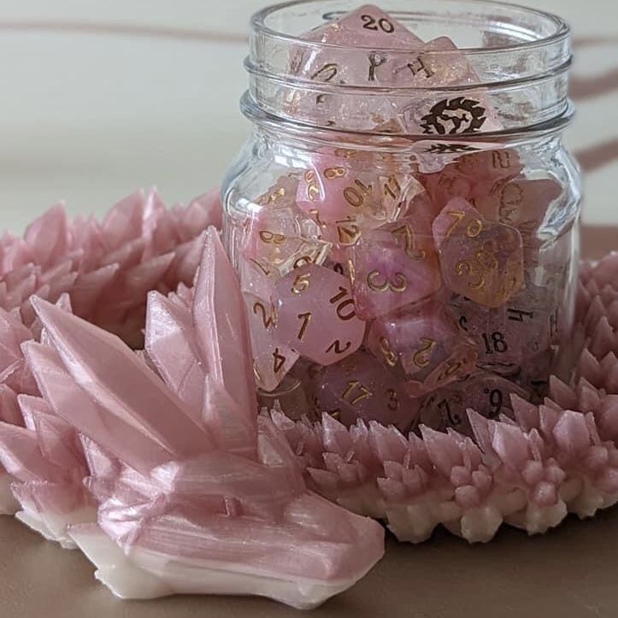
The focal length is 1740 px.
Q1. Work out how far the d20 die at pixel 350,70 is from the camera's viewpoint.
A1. roughly 37.8 centimetres

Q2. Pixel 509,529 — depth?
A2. roughly 37.2 centimetres

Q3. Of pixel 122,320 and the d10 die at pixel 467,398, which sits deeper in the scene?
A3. pixel 122,320

